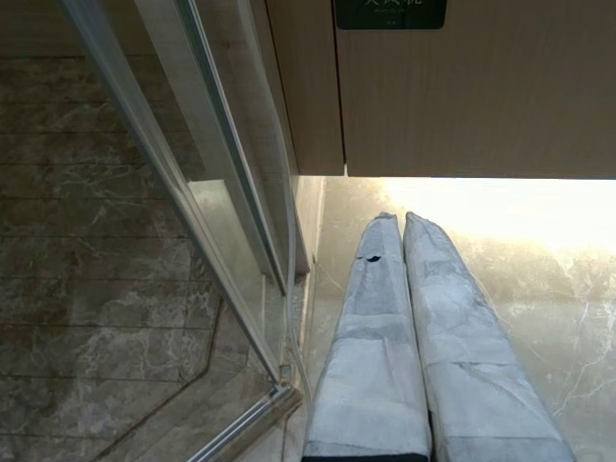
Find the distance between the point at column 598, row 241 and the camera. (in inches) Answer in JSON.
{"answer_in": 28.7}
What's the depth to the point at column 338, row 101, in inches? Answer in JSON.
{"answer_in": 21.0}
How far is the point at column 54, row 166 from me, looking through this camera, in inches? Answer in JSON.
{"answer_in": 35.6}
